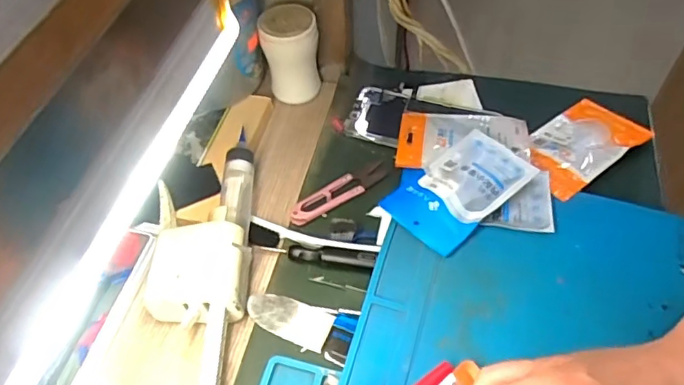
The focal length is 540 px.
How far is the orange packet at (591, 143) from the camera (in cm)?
49.4
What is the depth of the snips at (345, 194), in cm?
47.4
